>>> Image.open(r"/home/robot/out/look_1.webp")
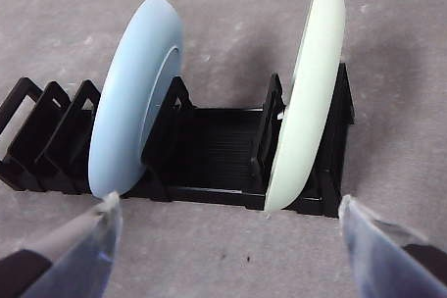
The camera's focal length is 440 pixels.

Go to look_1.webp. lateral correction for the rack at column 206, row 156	1.1 inches left
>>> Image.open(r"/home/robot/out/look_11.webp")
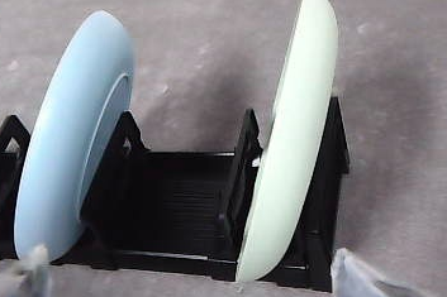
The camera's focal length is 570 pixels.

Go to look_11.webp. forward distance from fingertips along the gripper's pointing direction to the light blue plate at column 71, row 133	8.7 inches
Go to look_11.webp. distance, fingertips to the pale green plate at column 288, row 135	6.4 inches
